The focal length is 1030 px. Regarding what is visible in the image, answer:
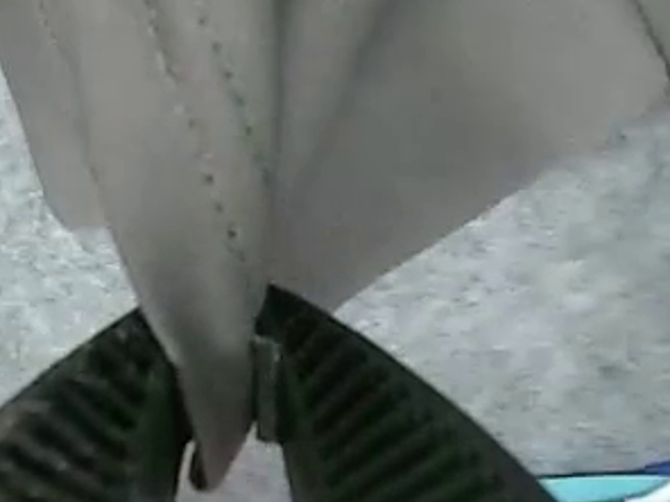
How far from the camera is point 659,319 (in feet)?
0.758

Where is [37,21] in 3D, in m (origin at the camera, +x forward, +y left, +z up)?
(0.201, 0.059, 0.046)

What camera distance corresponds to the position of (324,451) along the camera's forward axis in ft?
0.354

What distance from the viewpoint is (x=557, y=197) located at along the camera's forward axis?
21.5 cm

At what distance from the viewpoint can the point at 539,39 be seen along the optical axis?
0.605 ft

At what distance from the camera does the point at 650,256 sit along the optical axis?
22.2cm

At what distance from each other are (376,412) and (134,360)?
29 mm

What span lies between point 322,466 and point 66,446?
2.6cm

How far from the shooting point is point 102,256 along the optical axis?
0.759 feet

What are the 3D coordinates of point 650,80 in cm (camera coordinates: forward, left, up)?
(18.6, -5.7, 3.1)

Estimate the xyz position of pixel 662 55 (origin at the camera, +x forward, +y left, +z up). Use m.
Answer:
(0.187, -0.060, 0.036)

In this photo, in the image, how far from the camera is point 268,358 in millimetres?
128

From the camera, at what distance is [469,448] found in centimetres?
10.5

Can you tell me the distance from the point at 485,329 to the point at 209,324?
4.62 inches

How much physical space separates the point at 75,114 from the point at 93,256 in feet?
0.120

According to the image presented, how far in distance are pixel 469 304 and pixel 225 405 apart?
11.1 centimetres

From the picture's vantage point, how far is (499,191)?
0.200m

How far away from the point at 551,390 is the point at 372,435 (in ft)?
0.471
